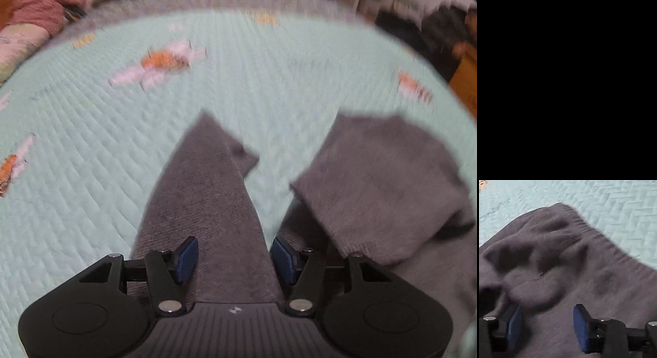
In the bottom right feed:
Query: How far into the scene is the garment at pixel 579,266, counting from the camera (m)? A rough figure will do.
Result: It's about 0.21 m away.
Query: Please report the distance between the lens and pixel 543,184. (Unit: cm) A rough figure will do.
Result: Maybe 48 cm.
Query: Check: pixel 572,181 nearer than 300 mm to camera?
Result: no
